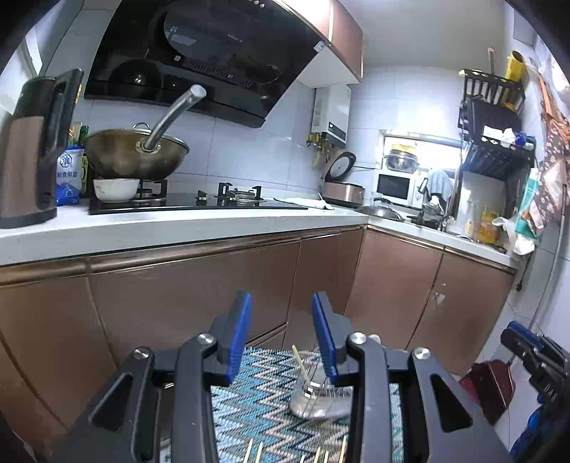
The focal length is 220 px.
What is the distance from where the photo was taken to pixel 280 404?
35.9 centimetres

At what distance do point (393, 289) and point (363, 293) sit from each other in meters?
0.178

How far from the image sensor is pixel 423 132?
1.265 m

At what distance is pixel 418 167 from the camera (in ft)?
4.504

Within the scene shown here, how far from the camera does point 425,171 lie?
1.314 meters

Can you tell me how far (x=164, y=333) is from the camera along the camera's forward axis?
0.381 meters

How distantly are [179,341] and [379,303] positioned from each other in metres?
1.032

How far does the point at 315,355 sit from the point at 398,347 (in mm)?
825

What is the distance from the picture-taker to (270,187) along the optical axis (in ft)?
4.254

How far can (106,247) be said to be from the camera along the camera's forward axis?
0.260 meters

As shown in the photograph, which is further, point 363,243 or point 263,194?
point 263,194

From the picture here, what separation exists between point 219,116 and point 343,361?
105.9 cm

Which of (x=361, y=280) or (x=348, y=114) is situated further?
(x=348, y=114)

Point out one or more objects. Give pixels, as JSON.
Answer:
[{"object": "wooden chopstick", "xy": [300, 362]}]

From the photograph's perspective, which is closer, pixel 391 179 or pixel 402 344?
pixel 402 344

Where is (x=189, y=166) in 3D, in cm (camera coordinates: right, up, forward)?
(-41.7, 33.1, 88.5)

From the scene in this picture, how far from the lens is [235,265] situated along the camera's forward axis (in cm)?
49.0

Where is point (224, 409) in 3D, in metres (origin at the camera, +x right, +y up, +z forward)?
(-0.112, -0.333, 0.323)
